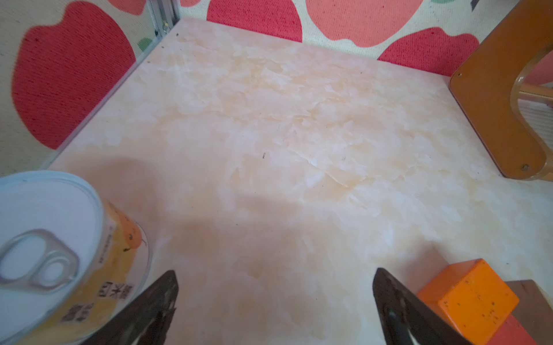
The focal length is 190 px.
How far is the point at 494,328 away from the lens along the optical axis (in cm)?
12.8

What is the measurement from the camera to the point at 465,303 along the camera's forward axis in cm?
13.4

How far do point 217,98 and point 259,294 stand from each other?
20.2cm

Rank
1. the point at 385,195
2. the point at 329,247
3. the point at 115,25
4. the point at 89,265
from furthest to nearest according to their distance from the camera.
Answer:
the point at 115,25 → the point at 385,195 → the point at 329,247 → the point at 89,265

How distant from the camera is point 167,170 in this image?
18.0 centimetres

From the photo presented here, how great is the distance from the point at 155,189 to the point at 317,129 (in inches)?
7.08

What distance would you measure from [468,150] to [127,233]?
14.65 inches

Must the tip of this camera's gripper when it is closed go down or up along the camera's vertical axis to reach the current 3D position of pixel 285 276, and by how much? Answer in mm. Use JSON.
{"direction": "down", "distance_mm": 27}

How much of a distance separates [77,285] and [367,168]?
9.20 inches

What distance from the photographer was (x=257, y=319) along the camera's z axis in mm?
133

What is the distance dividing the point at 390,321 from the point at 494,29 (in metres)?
0.396

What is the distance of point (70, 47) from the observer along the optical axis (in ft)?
0.743

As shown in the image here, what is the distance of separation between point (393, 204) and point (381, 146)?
7.1cm

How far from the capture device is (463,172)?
230mm

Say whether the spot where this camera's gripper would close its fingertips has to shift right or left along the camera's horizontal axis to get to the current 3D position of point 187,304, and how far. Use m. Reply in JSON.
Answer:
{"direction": "left", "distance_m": 0.058}

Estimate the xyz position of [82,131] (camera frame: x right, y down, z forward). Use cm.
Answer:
(-18.6, -3.4, 18.9)

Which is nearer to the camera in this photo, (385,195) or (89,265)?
(89,265)

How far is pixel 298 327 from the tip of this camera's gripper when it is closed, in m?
0.067

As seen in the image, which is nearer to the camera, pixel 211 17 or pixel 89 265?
pixel 89 265

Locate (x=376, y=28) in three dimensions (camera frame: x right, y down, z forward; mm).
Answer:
(184, -233, 343)

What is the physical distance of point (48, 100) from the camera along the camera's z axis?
212 mm

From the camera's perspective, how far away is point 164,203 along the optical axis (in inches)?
6.47

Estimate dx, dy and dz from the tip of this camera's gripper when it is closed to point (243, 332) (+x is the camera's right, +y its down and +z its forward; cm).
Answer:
(-1.9, 5.2, 3.3)

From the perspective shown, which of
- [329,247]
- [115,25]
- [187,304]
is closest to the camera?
[187,304]

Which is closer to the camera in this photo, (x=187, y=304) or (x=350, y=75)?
(x=187, y=304)

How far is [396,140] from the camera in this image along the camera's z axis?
0.243 meters

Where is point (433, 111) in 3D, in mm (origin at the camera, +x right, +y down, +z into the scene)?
(236, -79, 285)
